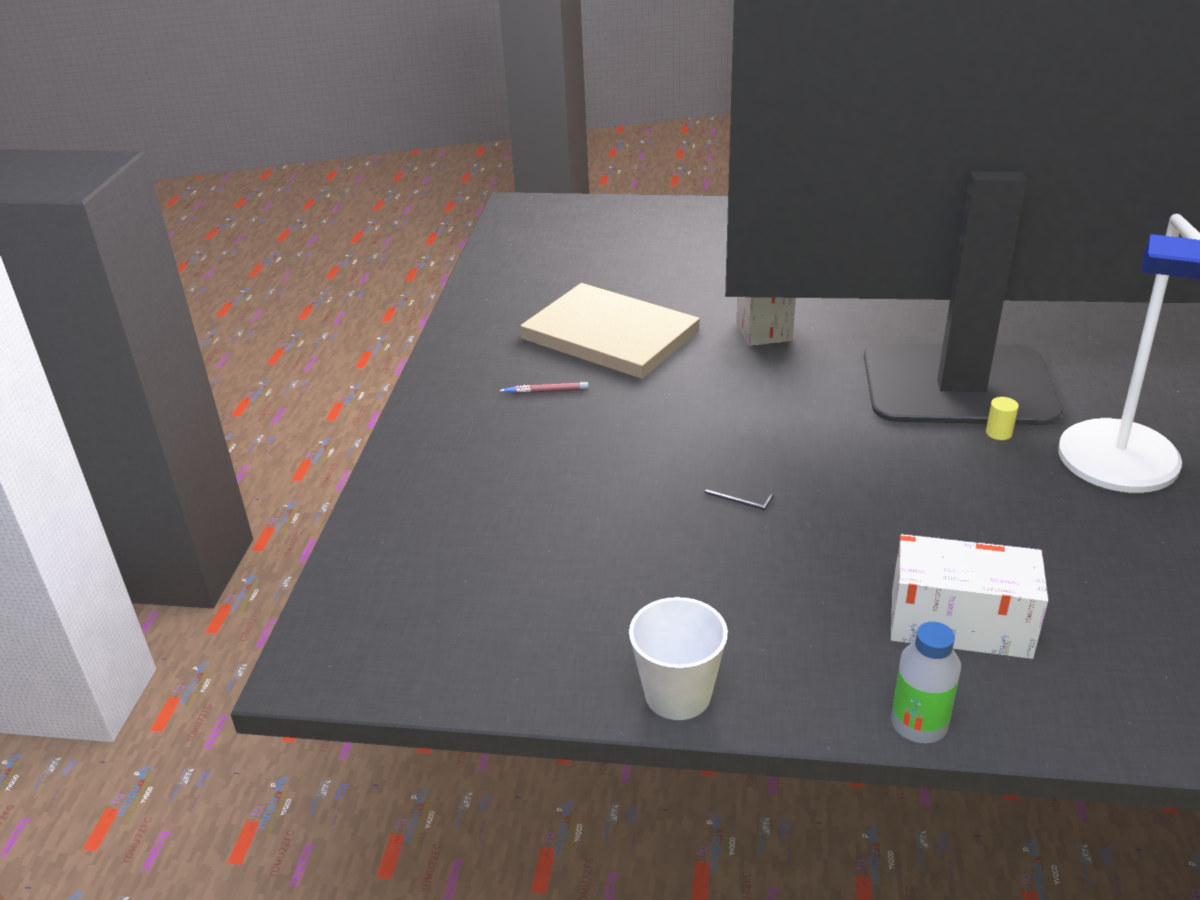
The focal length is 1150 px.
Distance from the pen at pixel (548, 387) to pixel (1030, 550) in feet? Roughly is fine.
About 2 feet apart.
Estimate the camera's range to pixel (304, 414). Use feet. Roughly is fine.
About 9 feet from the camera.
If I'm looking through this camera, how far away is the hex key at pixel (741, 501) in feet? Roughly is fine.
Depth: 4 feet.
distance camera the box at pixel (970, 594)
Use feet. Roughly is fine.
3 feet, roughly.
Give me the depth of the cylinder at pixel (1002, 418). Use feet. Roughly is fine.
The depth is 4 feet.
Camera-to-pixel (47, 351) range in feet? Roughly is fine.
Its depth is about 6 feet.
